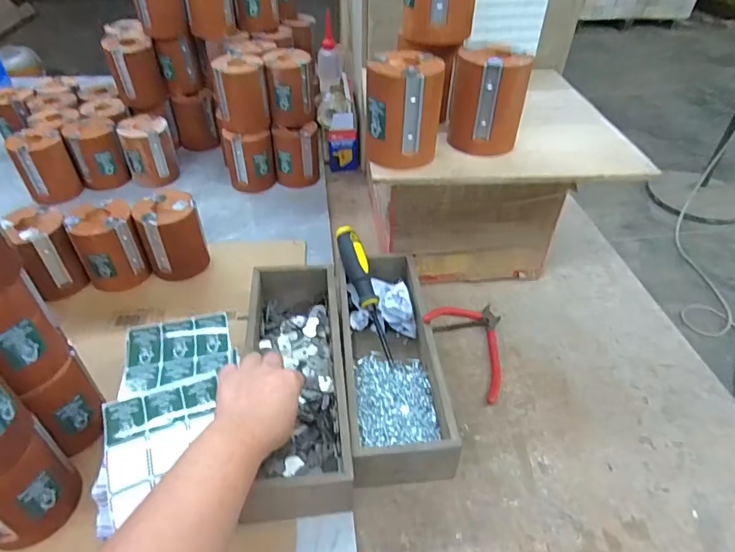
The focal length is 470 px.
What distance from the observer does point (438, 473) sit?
0.43m

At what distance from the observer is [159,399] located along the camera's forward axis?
1.450ft

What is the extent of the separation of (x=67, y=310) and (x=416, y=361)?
475mm

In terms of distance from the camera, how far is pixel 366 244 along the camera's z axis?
76.4cm

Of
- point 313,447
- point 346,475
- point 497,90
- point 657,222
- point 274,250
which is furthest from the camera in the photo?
point 657,222

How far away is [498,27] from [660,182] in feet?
5.59

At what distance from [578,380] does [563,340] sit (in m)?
0.06

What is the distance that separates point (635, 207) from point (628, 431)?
69.94 inches

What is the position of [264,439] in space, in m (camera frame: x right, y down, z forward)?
(-0.077, 0.122, 0.351)

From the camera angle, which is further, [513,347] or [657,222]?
[657,222]

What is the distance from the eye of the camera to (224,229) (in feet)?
2.45

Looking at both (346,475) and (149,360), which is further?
(149,360)

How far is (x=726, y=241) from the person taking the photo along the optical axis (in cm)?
174.0

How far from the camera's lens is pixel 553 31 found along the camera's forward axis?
0.76 metres

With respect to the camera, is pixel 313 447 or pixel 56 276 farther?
pixel 56 276

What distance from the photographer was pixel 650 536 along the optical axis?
16.74 inches

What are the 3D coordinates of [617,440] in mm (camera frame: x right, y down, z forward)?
(263, 172, 492)

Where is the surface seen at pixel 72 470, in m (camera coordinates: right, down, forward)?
(-0.272, 0.180, 0.434)

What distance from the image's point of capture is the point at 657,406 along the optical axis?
0.52m

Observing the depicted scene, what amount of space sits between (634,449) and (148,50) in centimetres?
94.2

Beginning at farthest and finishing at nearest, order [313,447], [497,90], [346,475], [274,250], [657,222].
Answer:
1. [657,222]
2. [274,250]
3. [497,90]
4. [313,447]
5. [346,475]

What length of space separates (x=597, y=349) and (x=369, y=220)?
405 mm

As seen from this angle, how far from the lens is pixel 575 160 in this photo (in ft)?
1.77
